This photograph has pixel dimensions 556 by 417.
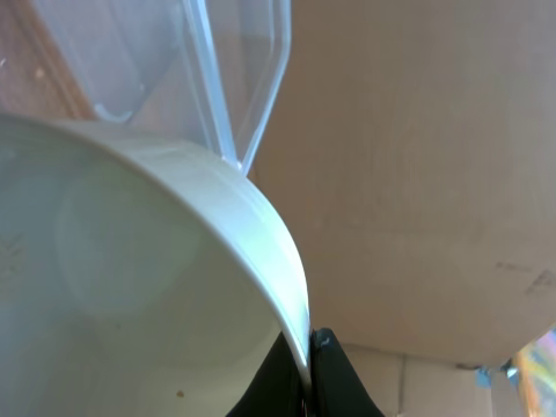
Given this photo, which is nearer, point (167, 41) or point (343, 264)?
point (167, 41)

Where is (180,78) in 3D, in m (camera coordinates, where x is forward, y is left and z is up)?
(0.370, 0.093, 0.125)

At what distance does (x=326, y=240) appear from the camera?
2.834 ft

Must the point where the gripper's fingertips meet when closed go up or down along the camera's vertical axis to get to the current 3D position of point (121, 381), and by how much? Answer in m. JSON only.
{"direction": "down", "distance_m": 0.028}

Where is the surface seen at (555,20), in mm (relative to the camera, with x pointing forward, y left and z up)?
(417, -328, 223)

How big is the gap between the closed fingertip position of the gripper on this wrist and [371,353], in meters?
1.35

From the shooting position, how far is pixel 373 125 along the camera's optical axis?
59.4cm

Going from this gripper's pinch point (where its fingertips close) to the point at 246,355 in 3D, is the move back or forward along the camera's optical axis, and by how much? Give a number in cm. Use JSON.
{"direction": "forward", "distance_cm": 3.3}

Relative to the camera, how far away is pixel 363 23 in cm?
47.8

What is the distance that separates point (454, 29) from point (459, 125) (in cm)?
15.1

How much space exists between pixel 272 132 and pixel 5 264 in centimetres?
56.0

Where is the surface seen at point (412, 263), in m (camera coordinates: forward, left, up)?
(0.859, -0.317, -0.129)

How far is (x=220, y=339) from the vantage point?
12.8 centimetres

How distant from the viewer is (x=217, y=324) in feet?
0.41

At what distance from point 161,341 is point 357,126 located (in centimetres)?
52.9

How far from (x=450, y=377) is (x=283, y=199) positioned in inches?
39.77

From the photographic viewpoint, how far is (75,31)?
234 mm

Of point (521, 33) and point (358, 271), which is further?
point (358, 271)

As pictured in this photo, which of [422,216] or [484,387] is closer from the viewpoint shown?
[422,216]

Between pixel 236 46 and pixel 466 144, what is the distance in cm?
40.6

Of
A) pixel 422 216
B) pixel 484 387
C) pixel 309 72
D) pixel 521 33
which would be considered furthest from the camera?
pixel 484 387

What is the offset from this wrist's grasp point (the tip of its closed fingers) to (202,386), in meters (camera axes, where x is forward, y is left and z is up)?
(0.040, 0.033, -0.029)

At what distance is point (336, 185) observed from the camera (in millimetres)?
719

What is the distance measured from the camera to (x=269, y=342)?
4.77 inches

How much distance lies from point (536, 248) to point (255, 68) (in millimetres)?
700

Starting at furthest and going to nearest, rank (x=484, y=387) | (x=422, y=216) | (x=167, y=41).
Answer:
(x=484, y=387) → (x=422, y=216) → (x=167, y=41)

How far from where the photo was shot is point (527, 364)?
135.3 cm
